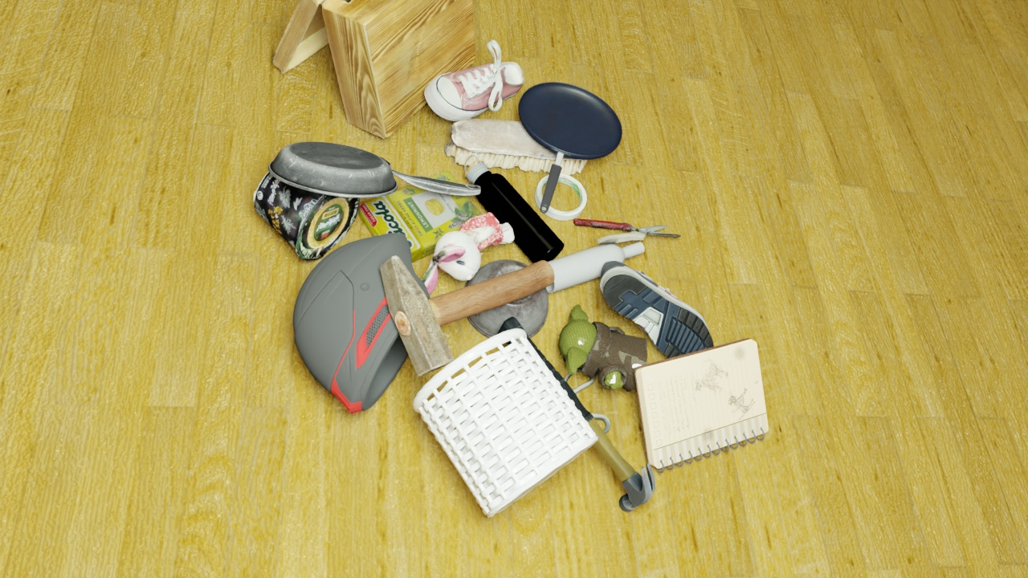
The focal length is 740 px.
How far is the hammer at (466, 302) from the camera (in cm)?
106.2
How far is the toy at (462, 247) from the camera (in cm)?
116.8
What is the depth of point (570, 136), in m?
1.29
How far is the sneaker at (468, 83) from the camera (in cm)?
133.7
